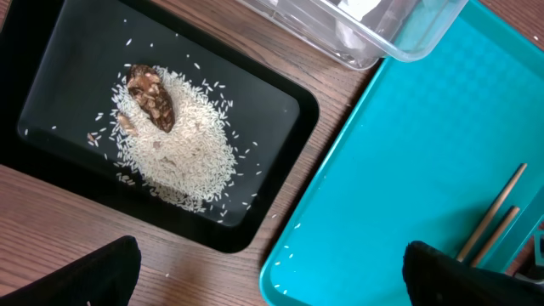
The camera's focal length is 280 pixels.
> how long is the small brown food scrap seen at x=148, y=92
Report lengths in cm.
7.0 cm
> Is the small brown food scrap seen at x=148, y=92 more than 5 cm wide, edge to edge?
No
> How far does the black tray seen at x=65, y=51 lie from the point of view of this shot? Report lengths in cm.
25.9 cm
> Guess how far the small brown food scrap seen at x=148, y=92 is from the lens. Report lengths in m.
0.256 m
